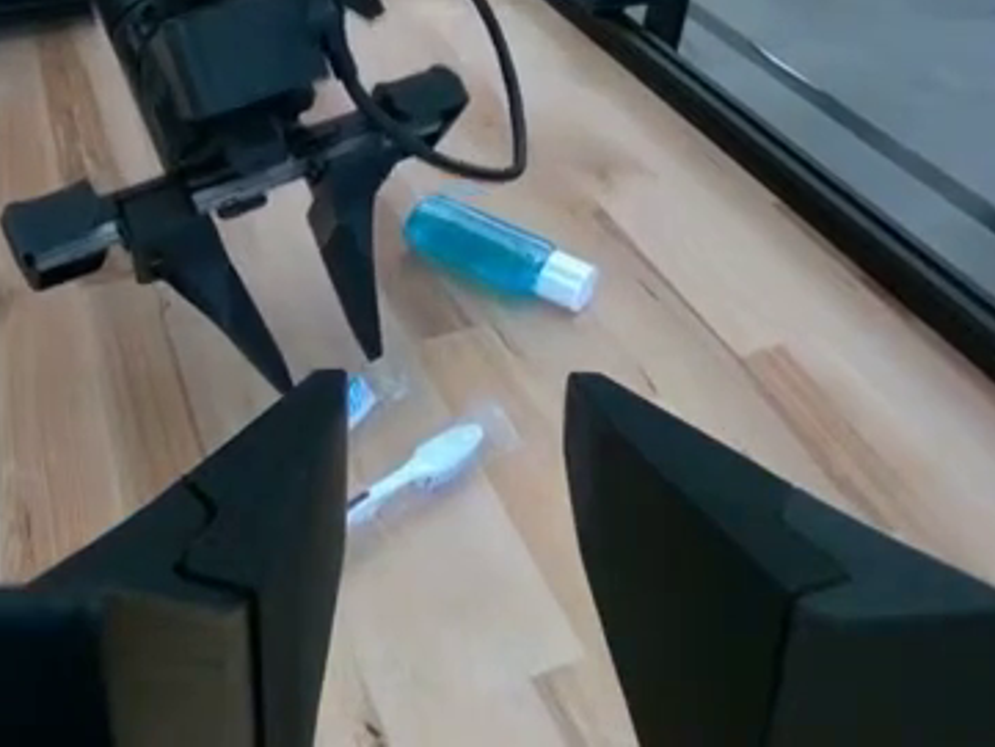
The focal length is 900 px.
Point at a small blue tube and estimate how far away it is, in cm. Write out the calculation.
Pixel: (456, 235)
Edge pixels: (409, 215), (590, 295)
Apparent size = √((590 − 409)² + (295 − 215)²) = 198 px
Physical size ≈ 9.4 cm
Distance from the camera = focal length × physical size ÷ apparent size = 900 × 9.4 ÷ 198 = 42.7 cm
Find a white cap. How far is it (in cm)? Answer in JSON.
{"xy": [566, 282], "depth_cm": 40.1}
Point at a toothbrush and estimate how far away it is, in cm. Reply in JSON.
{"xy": [442, 456], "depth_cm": 33.0}
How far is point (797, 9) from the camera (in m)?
2.718
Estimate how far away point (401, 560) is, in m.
0.314
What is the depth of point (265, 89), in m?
0.294
